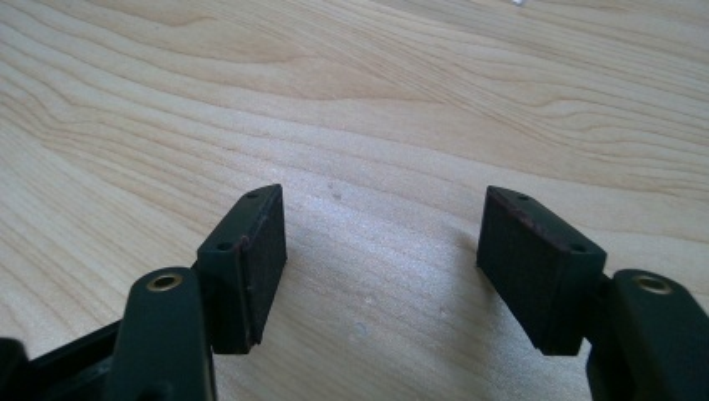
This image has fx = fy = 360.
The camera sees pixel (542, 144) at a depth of 5 in.
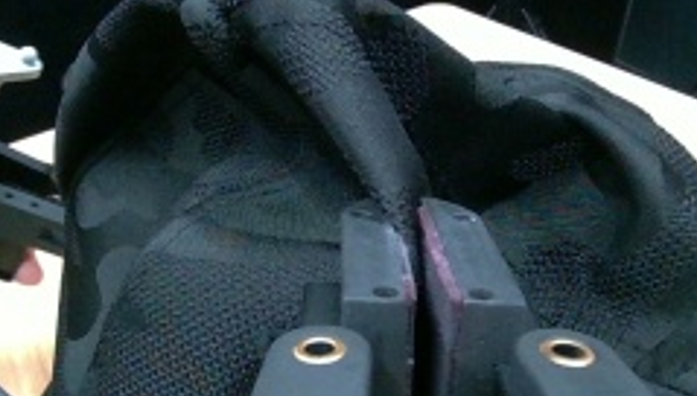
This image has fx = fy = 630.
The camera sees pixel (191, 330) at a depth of 4 in.
